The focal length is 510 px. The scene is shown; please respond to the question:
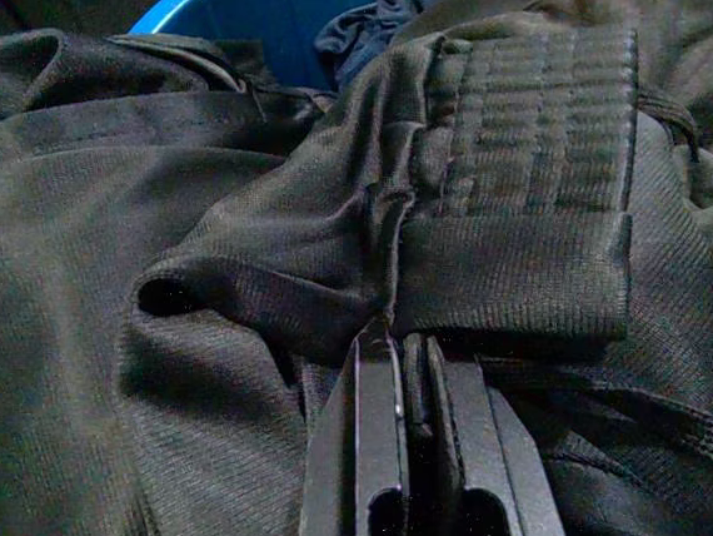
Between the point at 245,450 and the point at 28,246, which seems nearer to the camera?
the point at 245,450

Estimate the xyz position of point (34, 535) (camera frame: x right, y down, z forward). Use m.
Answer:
(-0.064, 0.053, 0.101)

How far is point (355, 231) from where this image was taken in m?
0.12

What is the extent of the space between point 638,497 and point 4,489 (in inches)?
4.85

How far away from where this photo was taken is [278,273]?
104mm

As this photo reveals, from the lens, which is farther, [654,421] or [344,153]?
[344,153]

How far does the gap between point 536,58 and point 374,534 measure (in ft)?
0.38

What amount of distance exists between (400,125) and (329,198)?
2.8 cm

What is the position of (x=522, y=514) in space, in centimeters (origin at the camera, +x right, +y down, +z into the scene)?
(2.1, 3.1, 6.3)

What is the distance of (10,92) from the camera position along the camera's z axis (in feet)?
0.52

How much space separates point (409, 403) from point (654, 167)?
9.5 cm

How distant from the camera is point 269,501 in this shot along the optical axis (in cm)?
8.6

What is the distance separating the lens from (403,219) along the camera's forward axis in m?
0.12

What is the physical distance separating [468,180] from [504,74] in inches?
1.32

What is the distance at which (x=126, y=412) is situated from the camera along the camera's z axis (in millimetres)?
94

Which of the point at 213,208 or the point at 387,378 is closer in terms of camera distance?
the point at 387,378

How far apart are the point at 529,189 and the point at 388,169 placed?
37 millimetres

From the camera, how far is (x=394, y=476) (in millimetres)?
66

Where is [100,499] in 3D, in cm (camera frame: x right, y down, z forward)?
(-4.9, 4.4, 9.7)

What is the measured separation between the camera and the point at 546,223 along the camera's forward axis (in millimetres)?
100

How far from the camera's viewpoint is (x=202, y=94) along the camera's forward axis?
0.570 feet
